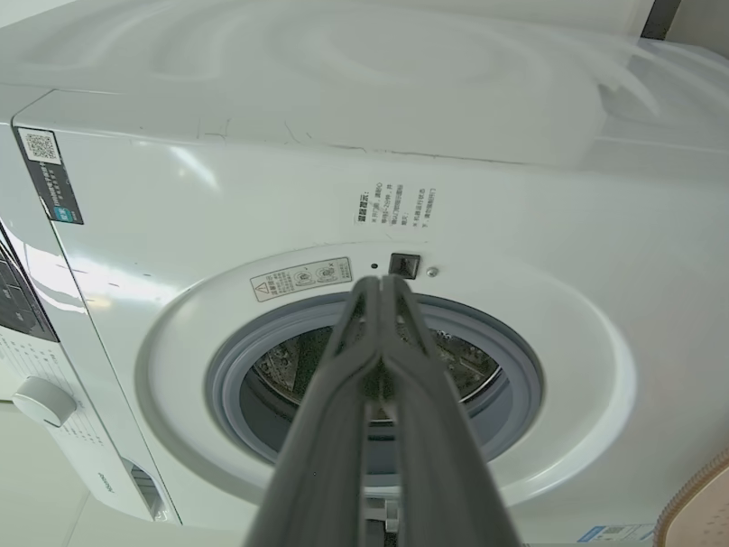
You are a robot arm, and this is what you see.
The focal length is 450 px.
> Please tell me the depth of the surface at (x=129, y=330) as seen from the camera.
about 36.6cm
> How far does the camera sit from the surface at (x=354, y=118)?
about 29.4cm
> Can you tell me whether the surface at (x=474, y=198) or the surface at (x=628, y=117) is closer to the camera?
the surface at (x=474, y=198)
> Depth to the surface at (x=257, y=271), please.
about 34.3cm
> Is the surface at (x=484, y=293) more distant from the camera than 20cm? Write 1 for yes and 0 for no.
1
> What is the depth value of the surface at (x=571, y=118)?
about 33.4cm
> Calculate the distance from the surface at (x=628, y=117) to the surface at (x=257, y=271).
about 32.4cm
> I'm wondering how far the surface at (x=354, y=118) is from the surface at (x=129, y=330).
about 25.0cm
